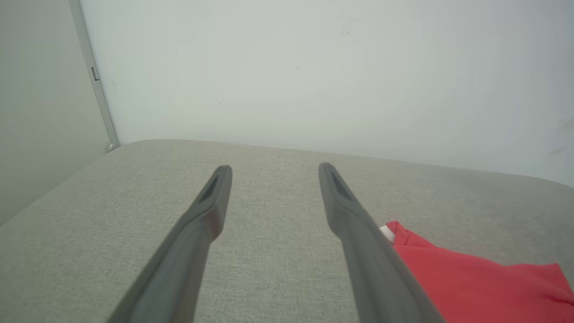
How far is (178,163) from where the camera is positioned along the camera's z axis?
40.6 cm

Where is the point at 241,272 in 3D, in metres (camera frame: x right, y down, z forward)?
(-0.046, 0.123, 0.226)

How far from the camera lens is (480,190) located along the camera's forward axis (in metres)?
0.406

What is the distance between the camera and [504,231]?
12.12 inches

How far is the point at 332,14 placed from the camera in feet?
1.714

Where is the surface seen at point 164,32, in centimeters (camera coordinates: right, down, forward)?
(-31.3, -31.4, 56.1)

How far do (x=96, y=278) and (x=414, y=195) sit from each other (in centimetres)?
43.8

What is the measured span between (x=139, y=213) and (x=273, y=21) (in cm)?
50.2

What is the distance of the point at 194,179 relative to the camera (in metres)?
0.360

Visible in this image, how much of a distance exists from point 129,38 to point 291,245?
0.666 metres

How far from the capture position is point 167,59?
0.593m

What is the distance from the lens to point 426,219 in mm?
317

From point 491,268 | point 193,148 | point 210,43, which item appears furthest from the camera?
point 210,43

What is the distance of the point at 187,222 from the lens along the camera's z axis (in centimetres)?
7.0

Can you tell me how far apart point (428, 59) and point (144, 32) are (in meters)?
0.738

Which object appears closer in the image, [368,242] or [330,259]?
[368,242]

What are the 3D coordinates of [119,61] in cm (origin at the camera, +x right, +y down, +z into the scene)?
(-46.5, -25.9, 60.1)

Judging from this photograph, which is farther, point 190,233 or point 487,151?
point 487,151

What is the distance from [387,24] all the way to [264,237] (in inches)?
21.95

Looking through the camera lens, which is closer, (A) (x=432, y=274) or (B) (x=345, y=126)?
(A) (x=432, y=274)

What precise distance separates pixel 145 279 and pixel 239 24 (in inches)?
23.97

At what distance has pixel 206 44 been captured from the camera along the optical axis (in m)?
0.570

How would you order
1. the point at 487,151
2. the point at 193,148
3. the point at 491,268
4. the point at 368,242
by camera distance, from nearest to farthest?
the point at 368,242
the point at 491,268
the point at 193,148
the point at 487,151
